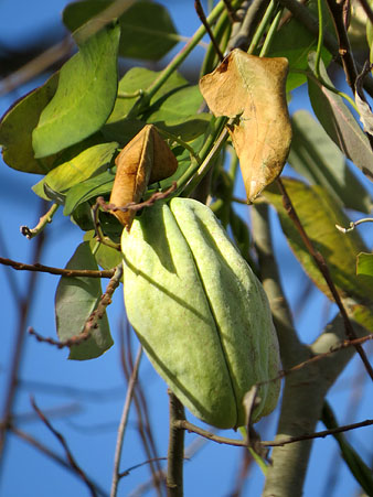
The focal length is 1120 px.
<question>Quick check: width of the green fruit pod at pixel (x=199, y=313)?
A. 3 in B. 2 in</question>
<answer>B</answer>
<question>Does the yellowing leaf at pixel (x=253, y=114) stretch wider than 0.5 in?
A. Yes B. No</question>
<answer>A</answer>
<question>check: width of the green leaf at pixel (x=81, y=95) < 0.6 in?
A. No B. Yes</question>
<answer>A</answer>
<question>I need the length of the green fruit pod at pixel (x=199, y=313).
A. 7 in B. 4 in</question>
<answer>B</answer>
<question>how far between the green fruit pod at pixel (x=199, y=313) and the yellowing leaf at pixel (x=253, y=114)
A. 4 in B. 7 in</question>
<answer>A</answer>
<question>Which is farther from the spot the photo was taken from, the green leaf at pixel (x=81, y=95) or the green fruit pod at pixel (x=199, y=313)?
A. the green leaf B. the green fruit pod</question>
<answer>A</answer>
